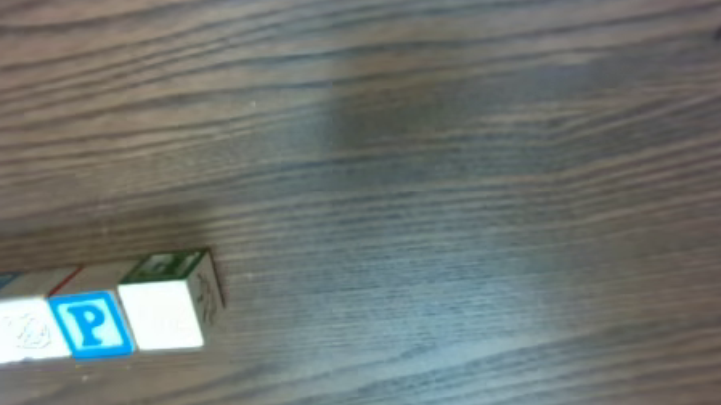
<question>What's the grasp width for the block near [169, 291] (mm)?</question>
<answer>39</answer>
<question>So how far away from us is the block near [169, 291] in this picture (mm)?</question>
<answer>200</answer>
